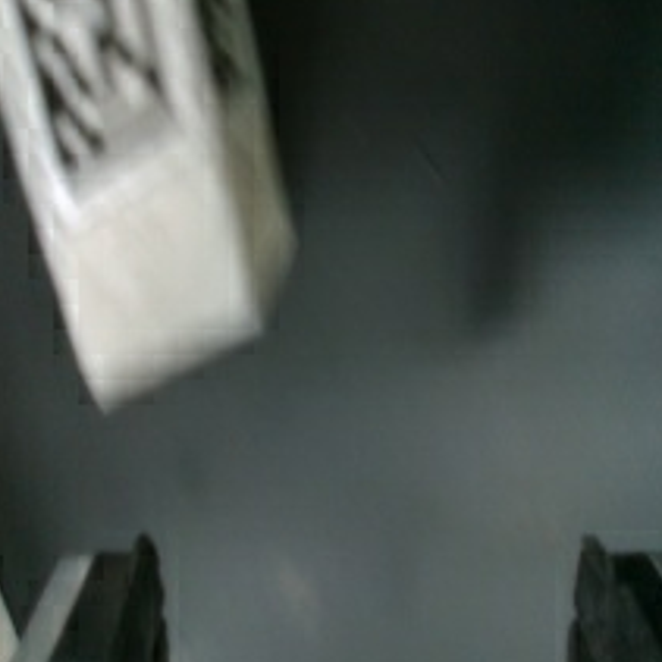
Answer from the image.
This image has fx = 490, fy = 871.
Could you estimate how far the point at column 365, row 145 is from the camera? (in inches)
The point at column 365, row 145 sits about 4.1 in away.
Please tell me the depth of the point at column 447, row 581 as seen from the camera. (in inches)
Looks like 5.0 in.
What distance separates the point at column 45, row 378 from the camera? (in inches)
4.9 in, roughly.
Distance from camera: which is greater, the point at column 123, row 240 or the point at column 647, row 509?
The point at column 647, row 509, I'd say.
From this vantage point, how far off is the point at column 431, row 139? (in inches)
It's roughly 4.0 in from the lens.
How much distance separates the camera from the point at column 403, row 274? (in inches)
It's about 4.3 in away.
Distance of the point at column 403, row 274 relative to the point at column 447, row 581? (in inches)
About 1.9 in apart.
